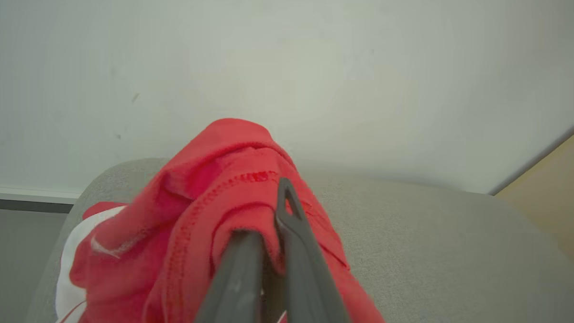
The point at (203, 80) is at a depth of 0.377 m.
The point at (184, 118) is at a depth of 0.414 m.
The point at (223, 84) is at a depth of 0.386 m.
